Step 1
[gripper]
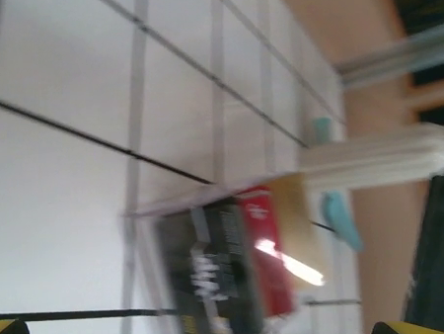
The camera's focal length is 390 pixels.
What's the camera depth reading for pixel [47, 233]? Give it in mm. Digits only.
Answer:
191
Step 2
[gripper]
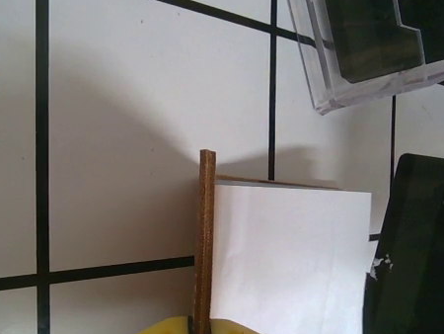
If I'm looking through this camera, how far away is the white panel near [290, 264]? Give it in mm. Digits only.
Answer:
152
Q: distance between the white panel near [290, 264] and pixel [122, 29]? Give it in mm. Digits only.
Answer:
106
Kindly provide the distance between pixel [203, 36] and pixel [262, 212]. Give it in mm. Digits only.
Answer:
74
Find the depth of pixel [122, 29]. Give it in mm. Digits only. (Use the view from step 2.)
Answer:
138
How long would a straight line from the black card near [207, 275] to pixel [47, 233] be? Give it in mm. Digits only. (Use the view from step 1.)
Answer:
100
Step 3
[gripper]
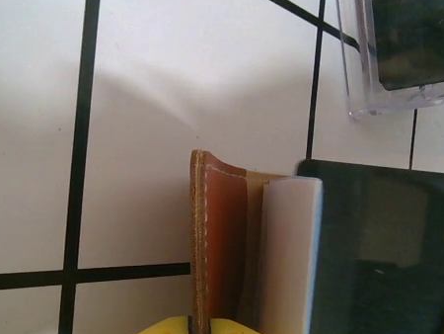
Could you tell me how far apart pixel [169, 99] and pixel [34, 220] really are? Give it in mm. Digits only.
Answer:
53
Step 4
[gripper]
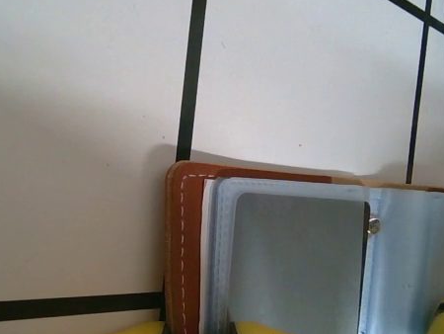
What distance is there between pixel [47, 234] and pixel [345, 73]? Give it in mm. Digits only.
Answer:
101
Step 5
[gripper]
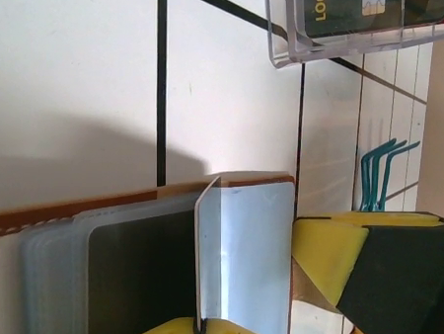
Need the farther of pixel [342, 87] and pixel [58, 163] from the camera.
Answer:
pixel [342, 87]
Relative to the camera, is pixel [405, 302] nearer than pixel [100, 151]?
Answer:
nope
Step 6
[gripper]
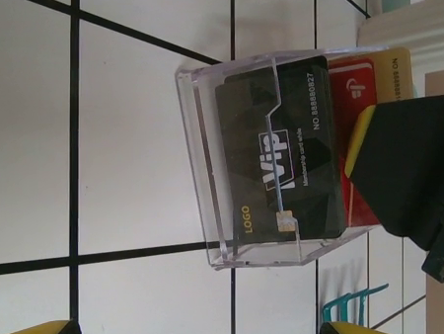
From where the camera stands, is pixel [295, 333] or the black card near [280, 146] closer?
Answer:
black card near [280, 146]
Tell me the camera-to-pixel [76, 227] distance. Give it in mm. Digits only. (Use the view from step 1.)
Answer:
206
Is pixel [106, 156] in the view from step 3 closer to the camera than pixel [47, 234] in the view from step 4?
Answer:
nope
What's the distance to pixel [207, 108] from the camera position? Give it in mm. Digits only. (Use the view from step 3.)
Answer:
131
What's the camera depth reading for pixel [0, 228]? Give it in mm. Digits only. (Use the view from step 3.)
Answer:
88
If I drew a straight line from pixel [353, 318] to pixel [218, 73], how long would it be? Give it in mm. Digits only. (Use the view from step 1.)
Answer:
425
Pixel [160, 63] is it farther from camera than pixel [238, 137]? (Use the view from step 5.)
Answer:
nope
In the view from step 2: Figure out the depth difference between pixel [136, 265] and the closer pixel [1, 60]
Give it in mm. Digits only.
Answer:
24
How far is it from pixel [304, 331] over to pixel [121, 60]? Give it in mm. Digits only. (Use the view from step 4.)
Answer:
86
